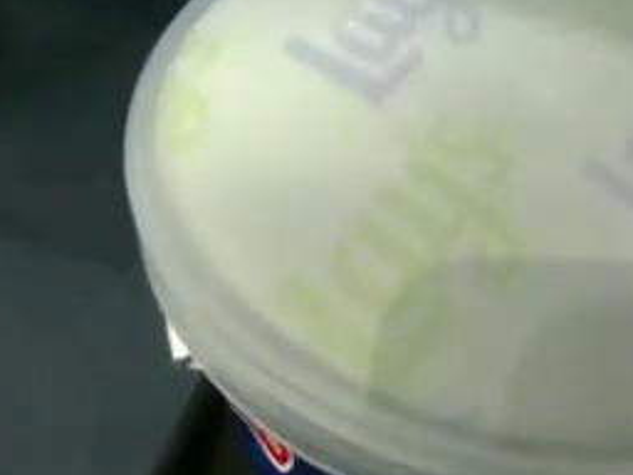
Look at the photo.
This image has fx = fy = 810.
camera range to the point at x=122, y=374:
11.4 in
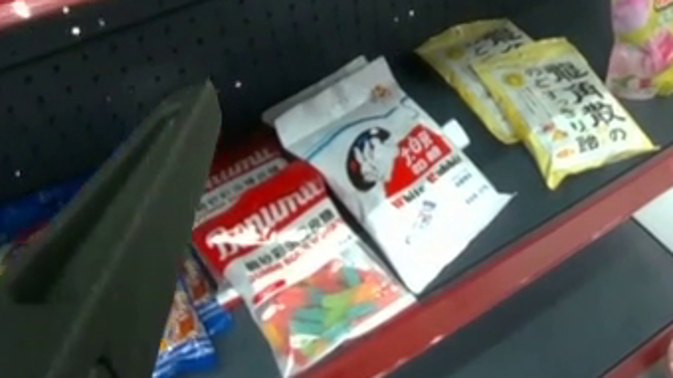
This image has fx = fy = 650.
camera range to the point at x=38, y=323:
3.3 in
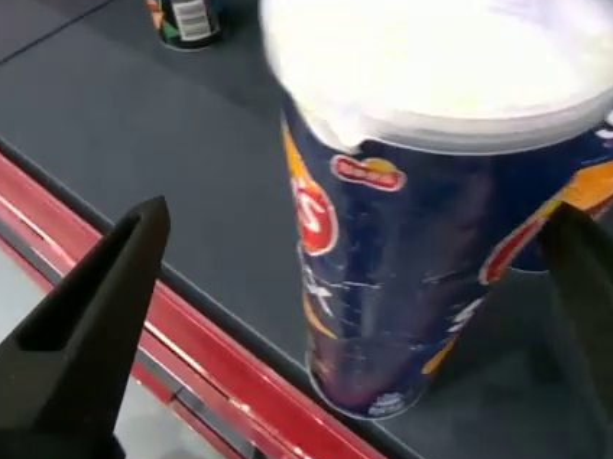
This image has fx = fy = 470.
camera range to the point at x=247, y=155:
13.6 in
